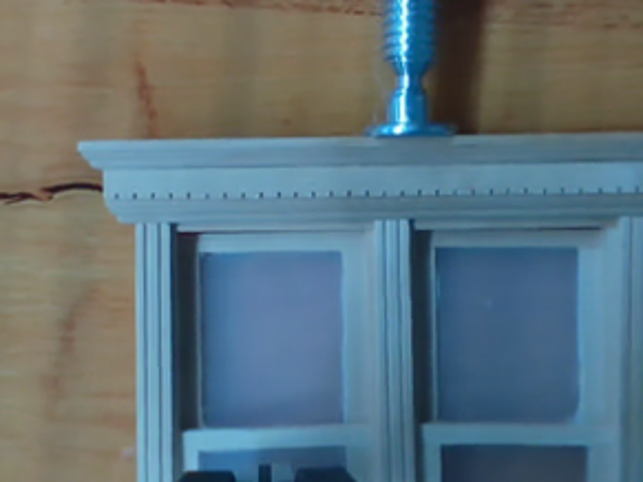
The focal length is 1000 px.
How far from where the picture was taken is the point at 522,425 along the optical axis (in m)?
0.277

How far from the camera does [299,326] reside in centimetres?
27.5

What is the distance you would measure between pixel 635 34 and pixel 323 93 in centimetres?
8.8

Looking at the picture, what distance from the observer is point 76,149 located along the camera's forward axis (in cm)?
27.3

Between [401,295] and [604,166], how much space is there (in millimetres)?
62

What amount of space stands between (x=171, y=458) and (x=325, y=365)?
0.048 metres

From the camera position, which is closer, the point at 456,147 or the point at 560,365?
the point at 456,147

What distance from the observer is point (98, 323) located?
0.276 m

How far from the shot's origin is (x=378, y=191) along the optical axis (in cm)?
25.8

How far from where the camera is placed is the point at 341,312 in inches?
10.82

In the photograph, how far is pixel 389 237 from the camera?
265 millimetres

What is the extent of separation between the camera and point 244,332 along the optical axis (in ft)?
0.899

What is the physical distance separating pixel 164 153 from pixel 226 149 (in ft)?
0.052

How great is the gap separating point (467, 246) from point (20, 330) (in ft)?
0.411

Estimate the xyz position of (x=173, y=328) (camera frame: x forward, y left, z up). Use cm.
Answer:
(26.5, 3.9, -2.3)

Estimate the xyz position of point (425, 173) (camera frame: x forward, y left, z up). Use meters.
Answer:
(0.256, -0.027, 0.017)

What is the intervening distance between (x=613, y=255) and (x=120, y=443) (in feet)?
0.471

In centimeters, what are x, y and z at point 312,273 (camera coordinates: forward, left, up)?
(27.4, 0.2, -0.9)

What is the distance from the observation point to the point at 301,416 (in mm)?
277
